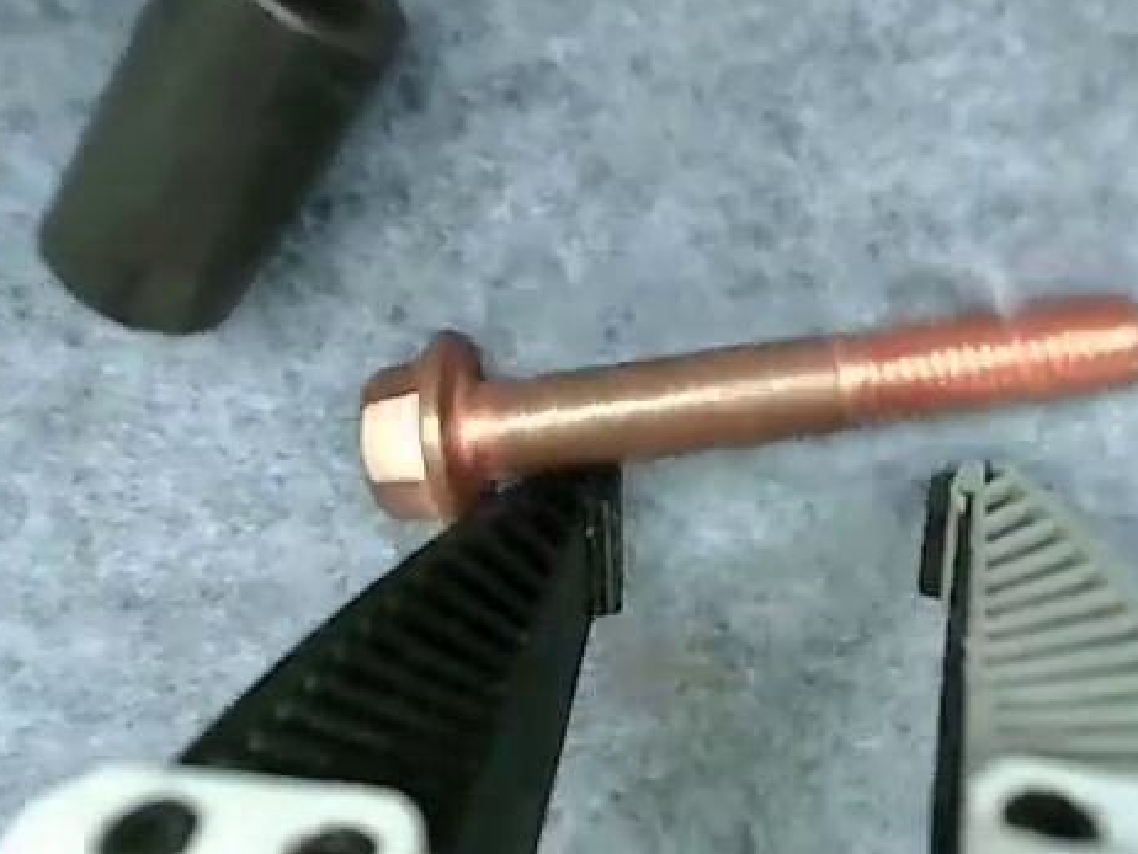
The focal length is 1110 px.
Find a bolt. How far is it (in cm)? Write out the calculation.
Position in the image: (750, 404)
Edge pixels: (360, 445), (1111, 295)
Apparent span = √((1111 − 360)² + (445 − 295)²) = 766 px
Real span ≈ 8.3 cm
Distance = focal length × real span ÷ apparent span = 1110 × 8.3 ÷ 766 = 12.0 cm
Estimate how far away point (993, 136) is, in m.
0.11
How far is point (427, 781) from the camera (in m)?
0.08
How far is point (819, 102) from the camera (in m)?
0.11
